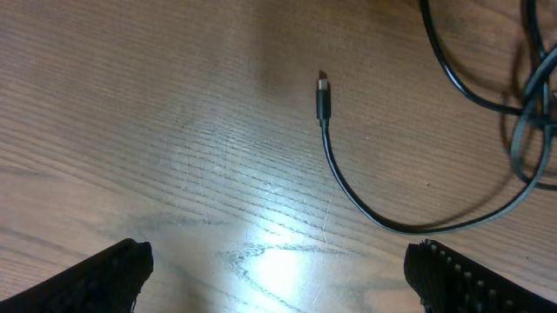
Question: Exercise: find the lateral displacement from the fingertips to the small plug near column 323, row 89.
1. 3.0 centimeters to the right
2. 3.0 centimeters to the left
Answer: 1

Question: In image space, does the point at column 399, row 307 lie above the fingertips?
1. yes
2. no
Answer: 2

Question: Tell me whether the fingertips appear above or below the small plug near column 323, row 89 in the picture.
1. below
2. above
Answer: 1

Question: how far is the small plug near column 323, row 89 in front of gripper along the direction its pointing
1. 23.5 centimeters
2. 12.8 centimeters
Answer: 2

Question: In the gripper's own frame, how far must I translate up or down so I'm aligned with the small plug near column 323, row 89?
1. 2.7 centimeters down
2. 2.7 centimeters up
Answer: 2

